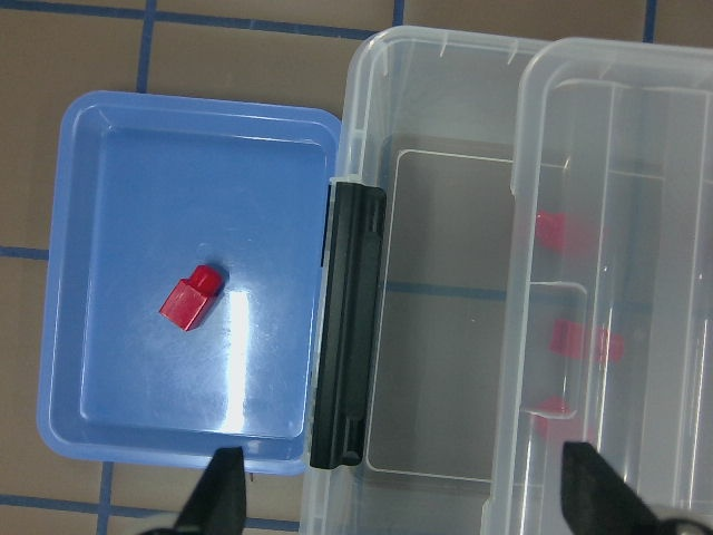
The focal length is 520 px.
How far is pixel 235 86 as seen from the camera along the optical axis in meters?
0.489

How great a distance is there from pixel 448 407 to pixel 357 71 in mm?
318

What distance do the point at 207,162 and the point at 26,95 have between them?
0.184m

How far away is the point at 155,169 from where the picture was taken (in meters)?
0.487

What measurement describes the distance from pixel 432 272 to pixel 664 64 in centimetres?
24.8

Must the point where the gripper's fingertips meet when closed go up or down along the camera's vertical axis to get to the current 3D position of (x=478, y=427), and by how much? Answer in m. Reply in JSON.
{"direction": "down", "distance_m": 0.095}

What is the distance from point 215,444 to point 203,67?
356 mm

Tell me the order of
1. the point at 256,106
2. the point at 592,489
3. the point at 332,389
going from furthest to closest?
the point at 256,106 > the point at 332,389 > the point at 592,489

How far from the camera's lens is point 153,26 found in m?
0.488

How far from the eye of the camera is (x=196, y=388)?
489mm

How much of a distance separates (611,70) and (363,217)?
7.14 inches

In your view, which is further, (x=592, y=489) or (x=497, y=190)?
(x=497, y=190)

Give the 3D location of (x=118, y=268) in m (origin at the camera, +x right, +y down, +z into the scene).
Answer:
(-0.230, 0.002, 0.487)

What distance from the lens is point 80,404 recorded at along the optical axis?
485mm

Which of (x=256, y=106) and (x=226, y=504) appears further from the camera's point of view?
(x=256, y=106)

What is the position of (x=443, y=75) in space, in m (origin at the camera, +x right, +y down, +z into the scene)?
(0.058, -0.136, 0.365)

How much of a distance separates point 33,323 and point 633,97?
53.7 cm

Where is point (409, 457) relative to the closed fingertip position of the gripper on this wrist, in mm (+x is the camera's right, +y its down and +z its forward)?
(34, 124, 331)

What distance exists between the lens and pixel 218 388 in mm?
489

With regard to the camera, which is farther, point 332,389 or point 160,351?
point 160,351

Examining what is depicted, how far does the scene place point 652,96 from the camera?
1.103 ft

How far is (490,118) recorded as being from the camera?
1.433 ft

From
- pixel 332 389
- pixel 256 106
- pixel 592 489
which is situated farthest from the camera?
pixel 256 106

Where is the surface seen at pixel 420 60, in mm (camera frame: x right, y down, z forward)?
(40, -139, 348)

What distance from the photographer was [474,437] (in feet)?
1.616

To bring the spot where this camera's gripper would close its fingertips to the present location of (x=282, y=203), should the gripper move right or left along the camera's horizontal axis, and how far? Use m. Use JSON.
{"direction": "left", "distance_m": 0.087}

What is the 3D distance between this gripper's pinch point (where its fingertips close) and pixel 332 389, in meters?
0.162
